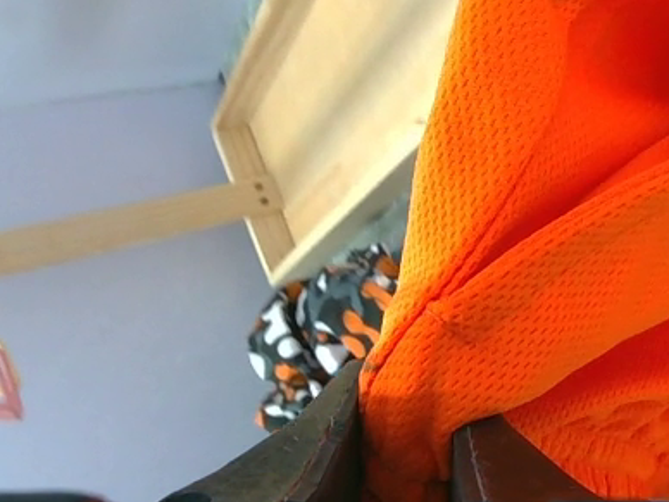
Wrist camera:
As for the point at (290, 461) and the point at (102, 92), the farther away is the point at (102, 92).
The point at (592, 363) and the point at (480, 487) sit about 2.8 inches from each other.
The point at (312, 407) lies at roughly 4.4 inches from the camera.
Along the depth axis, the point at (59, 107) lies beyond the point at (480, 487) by 35.6 inches.
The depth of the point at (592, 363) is 5.4 inches.
